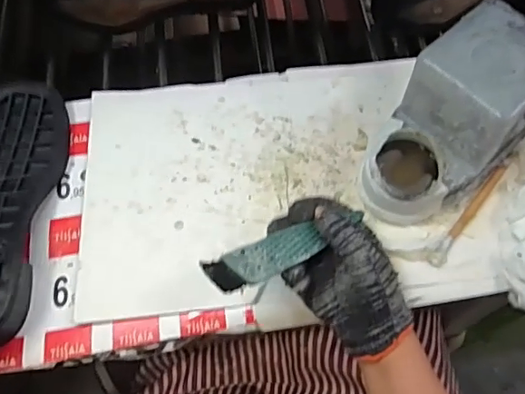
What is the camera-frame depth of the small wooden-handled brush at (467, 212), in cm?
49.7
